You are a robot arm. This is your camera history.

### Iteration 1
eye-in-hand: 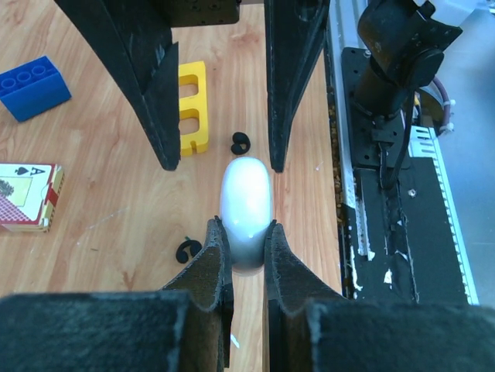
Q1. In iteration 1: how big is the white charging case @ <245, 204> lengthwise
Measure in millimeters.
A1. 51 mm


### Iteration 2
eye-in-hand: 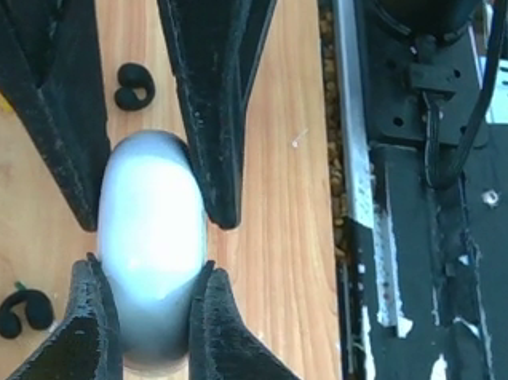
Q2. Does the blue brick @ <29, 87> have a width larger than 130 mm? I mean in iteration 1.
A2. no

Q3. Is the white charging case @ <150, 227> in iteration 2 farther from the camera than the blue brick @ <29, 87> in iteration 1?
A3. no

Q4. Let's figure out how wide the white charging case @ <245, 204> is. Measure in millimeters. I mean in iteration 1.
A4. 22 mm

